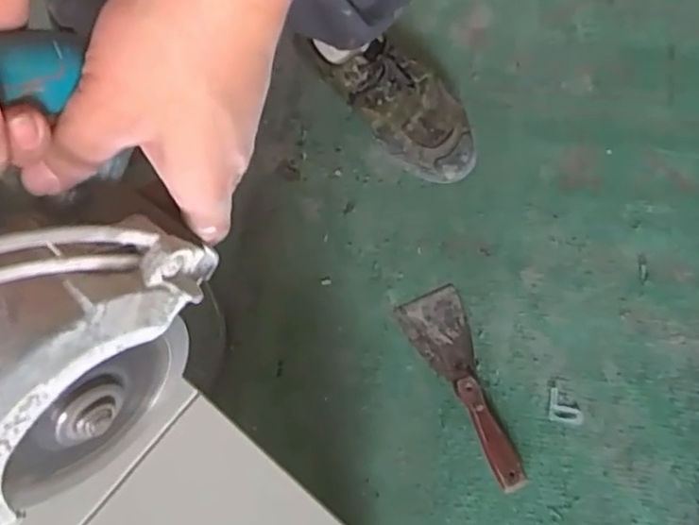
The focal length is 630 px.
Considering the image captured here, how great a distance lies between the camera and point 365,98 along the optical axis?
70.9cm

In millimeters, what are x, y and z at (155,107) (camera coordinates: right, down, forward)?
(-70, -56, 226)

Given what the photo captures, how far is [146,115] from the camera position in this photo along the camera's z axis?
23.0 cm

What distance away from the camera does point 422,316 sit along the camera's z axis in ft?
2.29

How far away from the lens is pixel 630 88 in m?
0.77

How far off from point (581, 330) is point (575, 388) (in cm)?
6.3

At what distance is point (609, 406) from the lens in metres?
0.66

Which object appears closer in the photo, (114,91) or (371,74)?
(114,91)

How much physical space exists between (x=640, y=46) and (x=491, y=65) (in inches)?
7.42

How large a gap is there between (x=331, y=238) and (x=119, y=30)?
0.52 m

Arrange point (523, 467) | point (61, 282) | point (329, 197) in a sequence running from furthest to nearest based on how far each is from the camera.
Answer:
1. point (329, 197)
2. point (523, 467)
3. point (61, 282)

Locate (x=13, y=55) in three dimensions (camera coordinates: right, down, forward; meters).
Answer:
(-0.117, -0.072, 0.219)

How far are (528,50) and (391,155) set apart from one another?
9.05 inches

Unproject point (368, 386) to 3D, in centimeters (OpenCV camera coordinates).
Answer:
(2.1, 13.6, 68.6)

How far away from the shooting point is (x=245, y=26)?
0.723 feet

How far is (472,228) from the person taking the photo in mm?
729

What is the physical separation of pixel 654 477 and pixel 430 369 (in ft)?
0.82

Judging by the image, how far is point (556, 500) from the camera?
24.95 inches

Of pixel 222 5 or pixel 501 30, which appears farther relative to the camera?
pixel 501 30

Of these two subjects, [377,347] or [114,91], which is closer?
[114,91]

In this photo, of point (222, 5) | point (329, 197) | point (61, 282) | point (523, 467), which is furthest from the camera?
point (329, 197)

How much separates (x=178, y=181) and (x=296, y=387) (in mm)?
454

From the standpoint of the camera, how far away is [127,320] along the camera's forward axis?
24.6 centimetres
